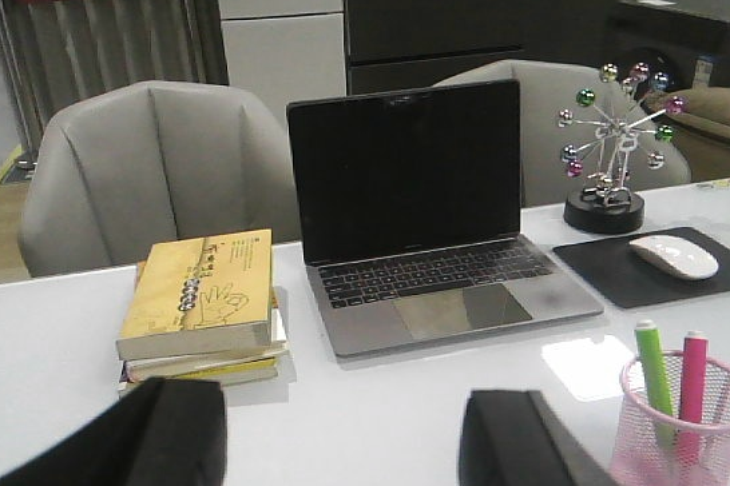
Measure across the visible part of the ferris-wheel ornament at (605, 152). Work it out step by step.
Real span ≈ 22.3 cm
Opposite edges: (578, 227), (639, 63)
Apparent span = √((639 - 578)² + (227 - 63)²) = 175 px
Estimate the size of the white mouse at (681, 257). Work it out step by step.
Real span ≈ 10.1 cm
Opposite edges: (640, 237), (714, 274)
Apparent span = √((714 - 640)² + (274 - 237)²) = 83 px
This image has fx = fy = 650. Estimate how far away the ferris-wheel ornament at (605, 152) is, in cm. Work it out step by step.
Distance from the camera = focal length × real span / apparent span = 650 × 22.3 / 175 = 82.8 cm
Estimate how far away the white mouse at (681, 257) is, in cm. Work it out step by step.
Distance from the camera = focal length × real span / apparent span = 650 × 10.1 / 83 = 79.1 cm
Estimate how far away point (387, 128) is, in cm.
81.7
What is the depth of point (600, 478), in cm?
8.7
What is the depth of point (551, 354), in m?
0.674
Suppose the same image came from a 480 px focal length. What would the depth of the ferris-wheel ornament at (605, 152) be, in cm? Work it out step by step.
Distance from the camera = focal length × real span / apparent span = 480 × 22.3 / 175 = 61.2 cm
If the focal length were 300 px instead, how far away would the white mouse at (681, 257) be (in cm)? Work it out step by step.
Distance from the camera = focal length × real span / apparent span = 300 × 10.1 / 83 = 36.5 cm
